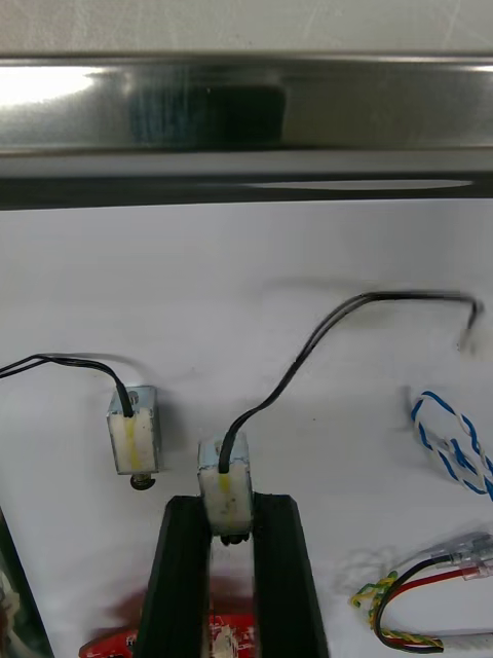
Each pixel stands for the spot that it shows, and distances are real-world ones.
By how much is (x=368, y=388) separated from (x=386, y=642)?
0.401 feet

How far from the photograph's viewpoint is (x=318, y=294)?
3.81 inches

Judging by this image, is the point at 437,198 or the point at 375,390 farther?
the point at 375,390

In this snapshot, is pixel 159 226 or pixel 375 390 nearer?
pixel 159 226

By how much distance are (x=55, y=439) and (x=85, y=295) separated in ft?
0.146

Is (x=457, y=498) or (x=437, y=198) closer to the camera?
(x=437, y=198)

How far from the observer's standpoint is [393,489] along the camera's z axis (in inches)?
5.03

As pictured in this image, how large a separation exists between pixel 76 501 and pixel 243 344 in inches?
2.82

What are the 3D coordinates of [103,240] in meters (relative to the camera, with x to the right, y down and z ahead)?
(-0.029, -0.017, 0.087)

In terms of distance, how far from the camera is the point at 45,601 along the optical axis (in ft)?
0.456

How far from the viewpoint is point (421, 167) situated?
2.71 inches

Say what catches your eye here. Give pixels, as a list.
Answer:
- black cable [308, 350]

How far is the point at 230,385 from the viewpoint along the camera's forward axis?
0.106 meters

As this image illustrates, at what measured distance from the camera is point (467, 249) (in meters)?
0.095

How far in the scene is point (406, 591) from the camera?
0.152 meters

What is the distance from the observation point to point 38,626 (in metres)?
0.144

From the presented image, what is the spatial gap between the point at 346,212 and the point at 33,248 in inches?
2.69

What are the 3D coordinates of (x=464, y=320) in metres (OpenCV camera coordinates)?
(0.059, 0.000, 0.103)
